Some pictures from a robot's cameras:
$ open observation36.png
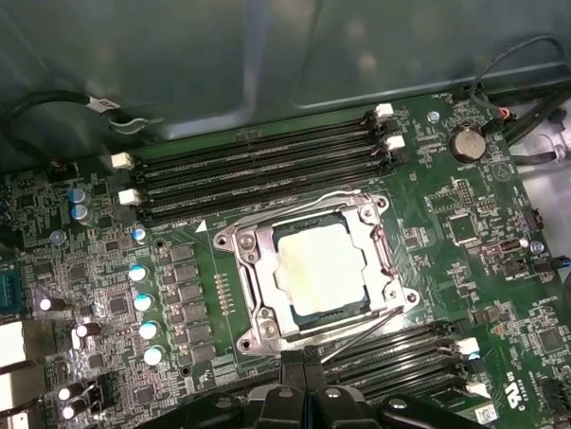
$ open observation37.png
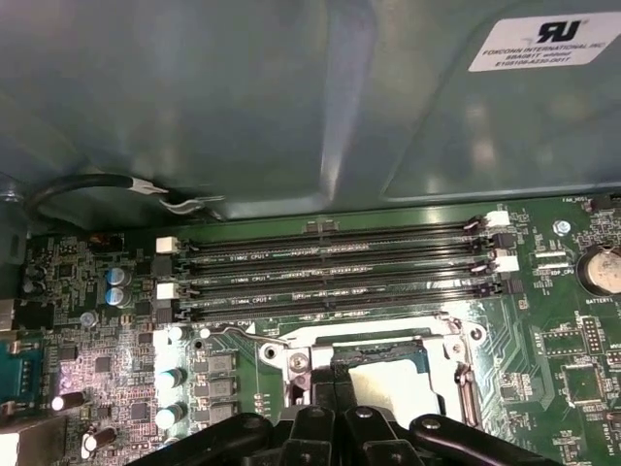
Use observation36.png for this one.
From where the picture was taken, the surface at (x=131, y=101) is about 0.18 m away.
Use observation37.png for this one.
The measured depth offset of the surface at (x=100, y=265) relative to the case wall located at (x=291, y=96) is 0.08 m.
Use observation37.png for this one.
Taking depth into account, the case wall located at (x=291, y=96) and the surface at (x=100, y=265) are 0.13 m apart.
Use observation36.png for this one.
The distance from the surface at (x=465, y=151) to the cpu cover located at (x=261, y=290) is 0.15 m.
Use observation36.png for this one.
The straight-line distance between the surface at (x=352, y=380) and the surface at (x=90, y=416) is 0.13 m.
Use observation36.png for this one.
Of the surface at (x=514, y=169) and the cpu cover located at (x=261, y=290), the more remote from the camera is the surface at (x=514, y=169).
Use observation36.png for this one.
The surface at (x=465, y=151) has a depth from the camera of 0.23 m.
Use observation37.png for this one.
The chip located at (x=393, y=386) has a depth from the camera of 0.16 m.
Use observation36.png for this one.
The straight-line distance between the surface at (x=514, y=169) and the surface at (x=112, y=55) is 0.24 m.
